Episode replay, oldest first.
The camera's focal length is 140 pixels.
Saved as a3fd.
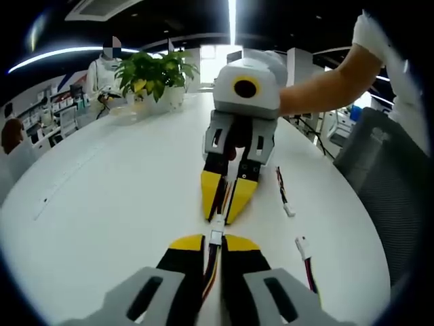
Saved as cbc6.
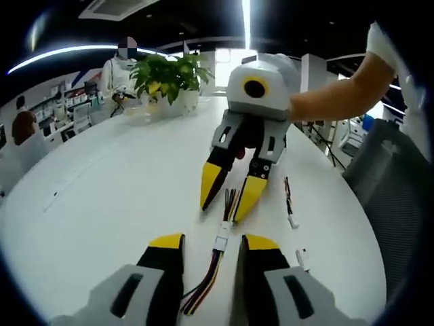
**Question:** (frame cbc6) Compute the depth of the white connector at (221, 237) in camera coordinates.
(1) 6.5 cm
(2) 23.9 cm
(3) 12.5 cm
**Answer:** 3

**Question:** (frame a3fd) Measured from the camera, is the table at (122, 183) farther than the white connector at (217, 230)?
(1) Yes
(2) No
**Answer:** 1

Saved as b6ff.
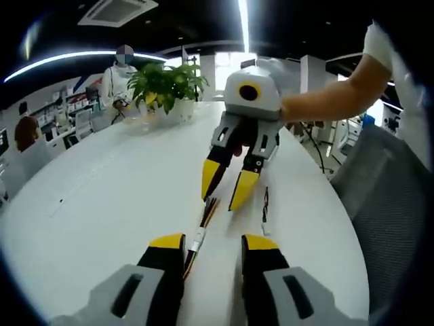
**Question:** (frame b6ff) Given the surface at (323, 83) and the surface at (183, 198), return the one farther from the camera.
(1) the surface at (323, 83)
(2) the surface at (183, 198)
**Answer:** 1

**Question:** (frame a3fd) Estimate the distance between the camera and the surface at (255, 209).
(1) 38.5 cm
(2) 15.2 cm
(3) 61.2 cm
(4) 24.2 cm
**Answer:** 2

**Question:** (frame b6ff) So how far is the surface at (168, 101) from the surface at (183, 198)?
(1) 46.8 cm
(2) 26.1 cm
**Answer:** 1

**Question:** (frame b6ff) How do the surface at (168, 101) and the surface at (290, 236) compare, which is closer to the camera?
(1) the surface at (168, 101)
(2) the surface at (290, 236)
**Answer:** 2

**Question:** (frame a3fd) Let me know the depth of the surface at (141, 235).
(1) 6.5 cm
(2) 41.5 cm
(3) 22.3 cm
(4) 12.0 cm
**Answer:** 4

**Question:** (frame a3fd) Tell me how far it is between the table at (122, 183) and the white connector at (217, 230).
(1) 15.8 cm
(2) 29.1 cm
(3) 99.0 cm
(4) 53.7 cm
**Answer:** 1

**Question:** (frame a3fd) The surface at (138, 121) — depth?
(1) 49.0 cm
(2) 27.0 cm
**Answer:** 1

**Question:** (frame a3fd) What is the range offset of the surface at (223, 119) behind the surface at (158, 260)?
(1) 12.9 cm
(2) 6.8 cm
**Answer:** 2

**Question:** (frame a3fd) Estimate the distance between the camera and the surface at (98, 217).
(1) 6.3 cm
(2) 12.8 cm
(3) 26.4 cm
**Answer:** 2

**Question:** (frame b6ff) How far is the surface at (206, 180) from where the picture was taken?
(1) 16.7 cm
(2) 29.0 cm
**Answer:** 1

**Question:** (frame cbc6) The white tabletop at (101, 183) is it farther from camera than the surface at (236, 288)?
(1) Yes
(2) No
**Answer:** 1

